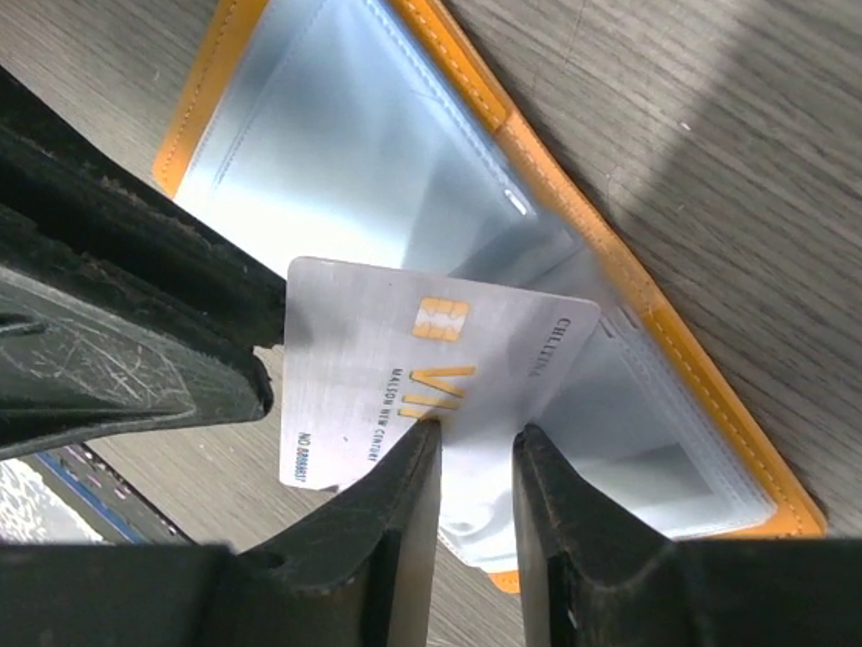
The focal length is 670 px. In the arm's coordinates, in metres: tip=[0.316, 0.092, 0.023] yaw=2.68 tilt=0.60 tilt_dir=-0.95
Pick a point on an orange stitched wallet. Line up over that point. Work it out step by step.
Orange stitched wallet: pixel (241, 22)
Where the gripper would land: (473, 436)
Error right in the picture ≈ -0.062 m
Error up in the picture ≈ 0.079 m
Picture right, in the arm's axes = (cos(yaw), sin(yaw)) = (cos(2.68), sin(2.68)) = (-0.895, 0.445)
Picture up, in the arm's axes = (-sin(yaw), cos(yaw)) = (-0.445, -0.895)
Move = error right * picture right + error up * picture up = -0.062 * (-0.895, 0.445) + 0.079 * (-0.445, -0.895) = (0.020, -0.098) m
Target = tip + move = (0.316, 0.092) + (0.020, -0.098) = (0.336, -0.006) m
Length of the move = sqrt(0.020^2 + (-0.098)^2) = 0.100 m
Lined up to begin with (within 0.02 m)? 0.100 >= 0.02, so no
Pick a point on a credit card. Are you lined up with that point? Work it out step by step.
Credit card: pixel (414, 346)
Where the gripper would land: (473, 436)
Error right in the picture ≈ -0.003 m
Error up in the picture ≈ 0.032 m
Picture right, in the arm's axes = (cos(yaw), sin(yaw)) = (cos(2.68), sin(2.68)) = (-0.895, 0.445)
Picture up, in the arm's axes = (-sin(yaw), cos(yaw)) = (-0.445, -0.895)
Move = error right * picture right + error up * picture up = -0.003 * (-0.895, 0.445) + 0.032 * (-0.445, -0.895) = (-0.012, -0.030) m
Target = tip + move = (0.316, 0.092) + (-0.012, -0.030) = (0.304, 0.062) m
Length of the move = sqrt((-0.012)^2 + (-0.030)^2) = 0.032 m
Lined up (within 0.02 m)? 0.032 >= 0.02, so no
